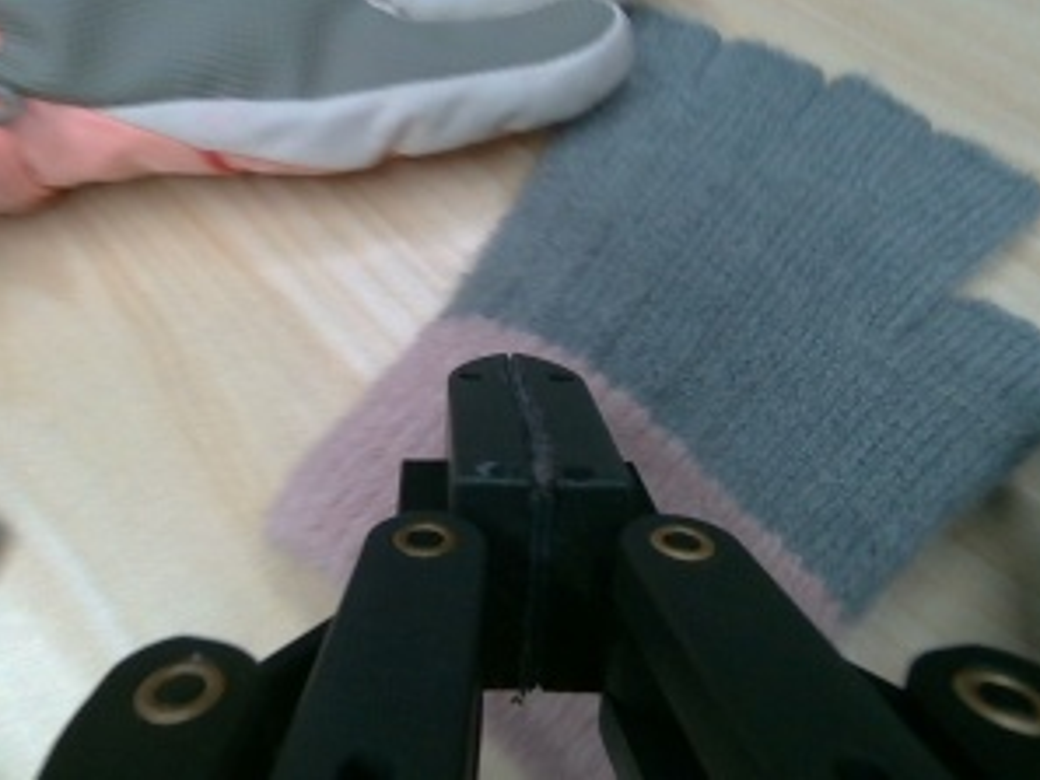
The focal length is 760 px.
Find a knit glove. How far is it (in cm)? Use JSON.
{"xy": [751, 229], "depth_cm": 16.0}
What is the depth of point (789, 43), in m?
0.181
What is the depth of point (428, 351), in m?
0.152
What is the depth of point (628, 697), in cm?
6.9
